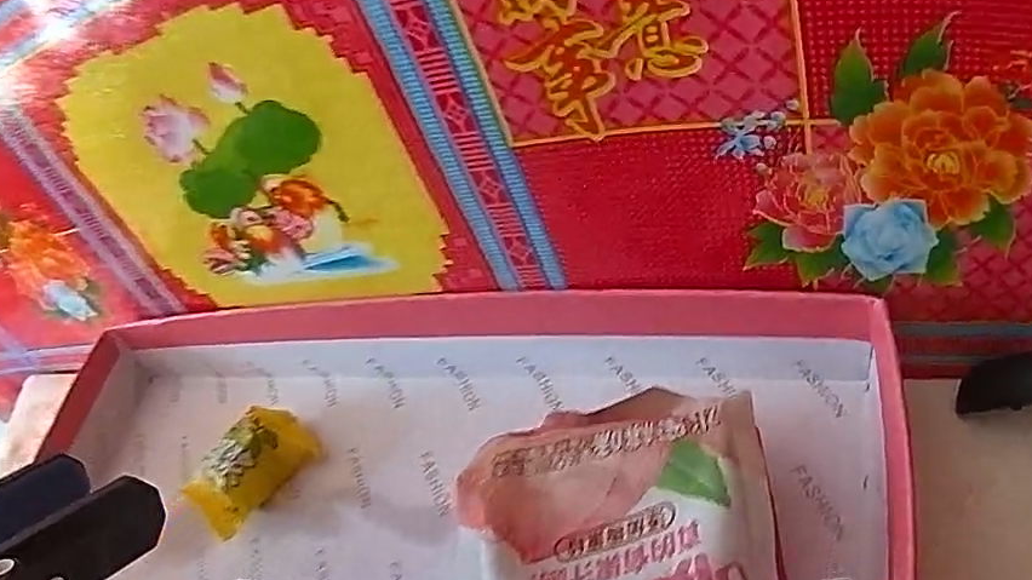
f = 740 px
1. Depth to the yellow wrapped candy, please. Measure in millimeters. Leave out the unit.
219
